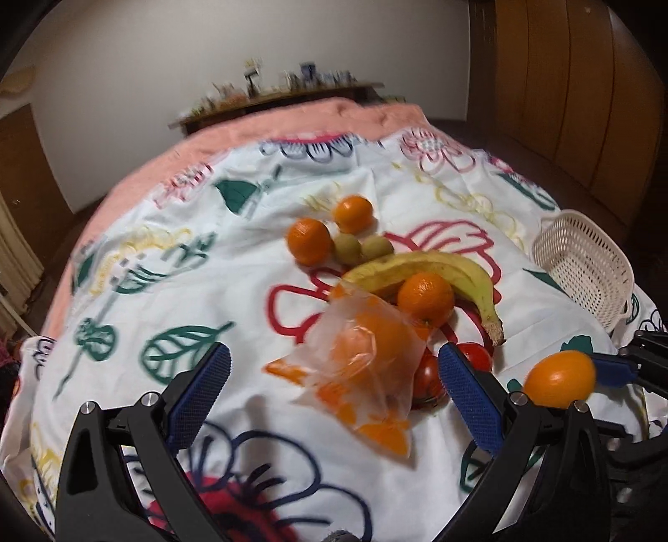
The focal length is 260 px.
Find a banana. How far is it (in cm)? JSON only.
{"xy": [383, 275], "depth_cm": 18.2}
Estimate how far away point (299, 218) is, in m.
0.257
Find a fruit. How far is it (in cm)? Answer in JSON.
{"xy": [307, 238], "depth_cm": 20.4}
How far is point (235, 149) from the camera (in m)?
0.478
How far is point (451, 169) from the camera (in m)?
0.445
